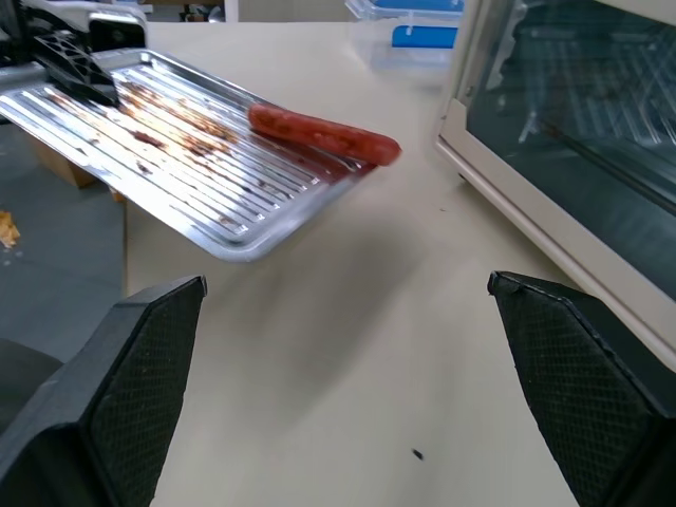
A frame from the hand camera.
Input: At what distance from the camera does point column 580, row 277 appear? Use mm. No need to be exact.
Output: 229mm
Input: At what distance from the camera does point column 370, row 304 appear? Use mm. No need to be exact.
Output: 233mm
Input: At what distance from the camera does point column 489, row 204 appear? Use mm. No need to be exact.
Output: 319mm
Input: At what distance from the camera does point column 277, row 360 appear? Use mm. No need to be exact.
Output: 202mm
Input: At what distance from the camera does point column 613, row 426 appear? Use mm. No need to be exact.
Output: 62mm
